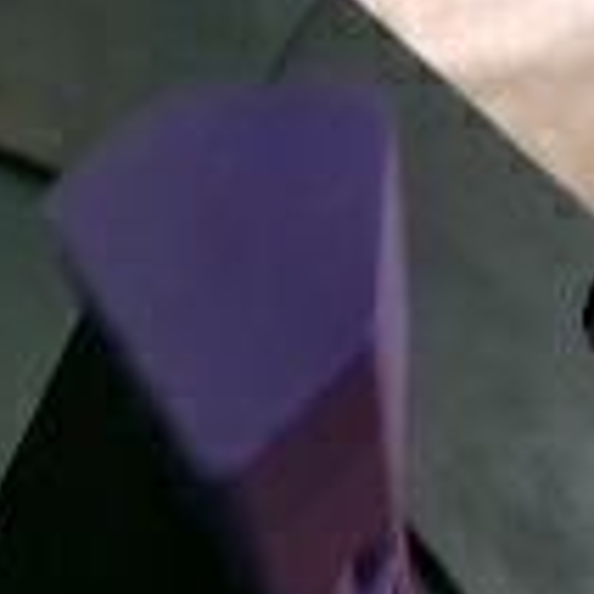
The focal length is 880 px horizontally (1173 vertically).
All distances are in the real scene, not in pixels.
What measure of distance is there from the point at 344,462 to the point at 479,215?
395 mm

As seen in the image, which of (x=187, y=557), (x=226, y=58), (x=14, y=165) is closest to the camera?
(x=187, y=557)

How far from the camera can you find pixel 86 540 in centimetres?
19.5

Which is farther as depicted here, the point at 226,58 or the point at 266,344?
the point at 226,58

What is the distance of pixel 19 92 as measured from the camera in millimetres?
427

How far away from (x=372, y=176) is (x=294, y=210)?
1.2cm

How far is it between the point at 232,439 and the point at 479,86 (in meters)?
0.566

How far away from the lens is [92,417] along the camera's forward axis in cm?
19.9

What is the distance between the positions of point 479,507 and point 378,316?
29.9cm

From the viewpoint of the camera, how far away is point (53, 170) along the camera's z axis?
1.448 feet

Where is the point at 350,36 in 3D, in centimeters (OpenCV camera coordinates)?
(3.7, -13.6, 60.4)

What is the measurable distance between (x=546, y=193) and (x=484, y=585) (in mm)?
206

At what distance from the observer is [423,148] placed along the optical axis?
53.9 centimetres

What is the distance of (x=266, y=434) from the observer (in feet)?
0.375

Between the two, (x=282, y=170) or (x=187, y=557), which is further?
(x=187, y=557)

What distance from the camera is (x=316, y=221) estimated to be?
12.9 cm

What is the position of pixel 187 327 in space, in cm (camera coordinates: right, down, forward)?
(-1.5, 0.3, 12.4)

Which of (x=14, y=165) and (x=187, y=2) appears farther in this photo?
(x=187, y=2)

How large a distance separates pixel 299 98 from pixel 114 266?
0.035 meters

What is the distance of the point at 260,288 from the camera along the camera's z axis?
0.409 feet

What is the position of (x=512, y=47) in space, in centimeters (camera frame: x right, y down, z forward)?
(16.1, -14.0, 64.1)

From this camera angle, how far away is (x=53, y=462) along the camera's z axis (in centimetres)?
20.4

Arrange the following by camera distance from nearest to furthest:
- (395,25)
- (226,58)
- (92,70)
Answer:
(92,70) < (226,58) < (395,25)
